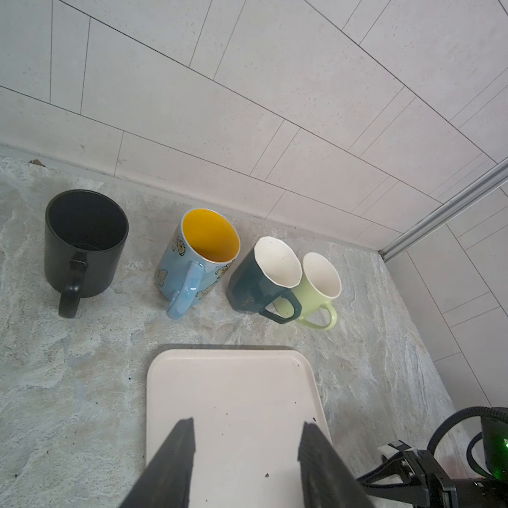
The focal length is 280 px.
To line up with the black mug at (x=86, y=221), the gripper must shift left.
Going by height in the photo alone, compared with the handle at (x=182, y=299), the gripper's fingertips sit lower.
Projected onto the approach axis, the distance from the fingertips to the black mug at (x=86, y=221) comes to 278 mm.
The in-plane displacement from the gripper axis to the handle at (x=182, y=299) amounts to 72 mm left and 89 mm down.
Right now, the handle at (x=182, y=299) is 250 mm from the gripper tips.
